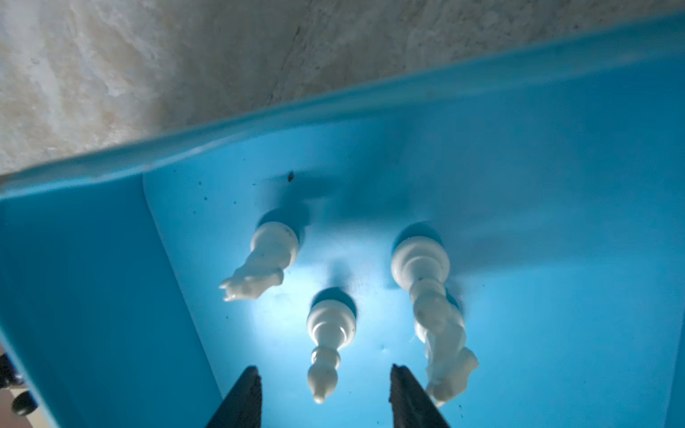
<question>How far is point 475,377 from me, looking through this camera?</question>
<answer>12.6 cm</answer>
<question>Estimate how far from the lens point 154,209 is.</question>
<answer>11.3 cm</answer>
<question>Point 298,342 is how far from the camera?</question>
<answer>13.0 cm</answer>
